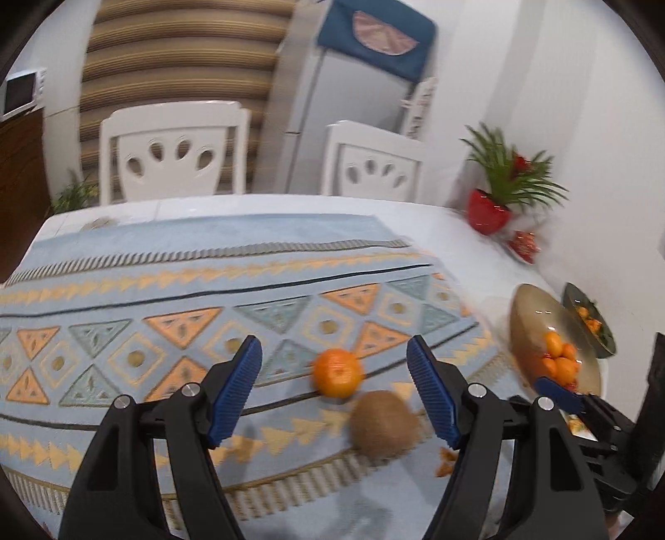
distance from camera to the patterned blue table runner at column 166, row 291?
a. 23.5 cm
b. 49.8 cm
a.
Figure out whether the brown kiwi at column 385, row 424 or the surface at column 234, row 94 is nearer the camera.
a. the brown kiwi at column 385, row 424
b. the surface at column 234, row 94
a.
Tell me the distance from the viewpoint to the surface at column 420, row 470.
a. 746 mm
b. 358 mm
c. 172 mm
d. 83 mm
c.
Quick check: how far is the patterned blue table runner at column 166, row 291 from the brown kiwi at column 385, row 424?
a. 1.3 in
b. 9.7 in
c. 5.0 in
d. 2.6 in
b.
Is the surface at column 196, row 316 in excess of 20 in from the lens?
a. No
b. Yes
a.
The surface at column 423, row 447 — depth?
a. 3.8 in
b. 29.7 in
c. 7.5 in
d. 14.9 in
c.
